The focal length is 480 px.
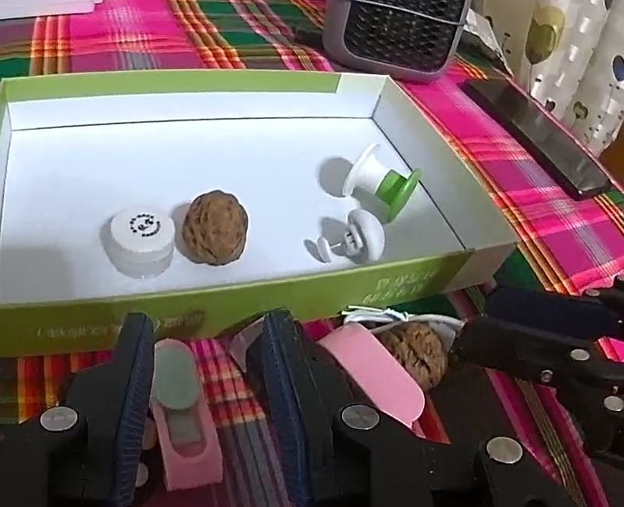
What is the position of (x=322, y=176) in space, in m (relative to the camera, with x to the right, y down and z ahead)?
(0.007, -0.042, 0.265)

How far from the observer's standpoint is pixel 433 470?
0.076 metres

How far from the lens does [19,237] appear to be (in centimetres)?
18.0

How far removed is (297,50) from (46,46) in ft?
0.658

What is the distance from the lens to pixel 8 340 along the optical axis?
0.138 m

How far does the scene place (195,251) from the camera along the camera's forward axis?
0.629ft

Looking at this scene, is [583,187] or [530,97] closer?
[583,187]

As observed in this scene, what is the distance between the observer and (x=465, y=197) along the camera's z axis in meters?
0.254

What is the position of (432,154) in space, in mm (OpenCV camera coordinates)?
(73, -56, 275)

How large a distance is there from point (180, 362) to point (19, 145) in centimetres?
15.8

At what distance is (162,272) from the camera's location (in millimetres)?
192

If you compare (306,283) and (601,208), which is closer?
(306,283)

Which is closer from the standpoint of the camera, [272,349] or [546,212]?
[272,349]

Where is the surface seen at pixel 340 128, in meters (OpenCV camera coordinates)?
(0.020, -0.079, 0.303)

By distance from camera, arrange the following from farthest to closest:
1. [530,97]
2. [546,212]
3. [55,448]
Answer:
[530,97]
[546,212]
[55,448]

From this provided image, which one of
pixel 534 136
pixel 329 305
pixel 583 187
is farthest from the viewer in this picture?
pixel 534 136

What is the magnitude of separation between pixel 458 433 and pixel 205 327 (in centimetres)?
11.3

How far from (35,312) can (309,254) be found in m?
0.127

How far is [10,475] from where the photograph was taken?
2.24 inches

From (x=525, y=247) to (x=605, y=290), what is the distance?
9.9 centimetres

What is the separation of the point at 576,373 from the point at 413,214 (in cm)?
14.7

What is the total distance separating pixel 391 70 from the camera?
373 mm

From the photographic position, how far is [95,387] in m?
0.084
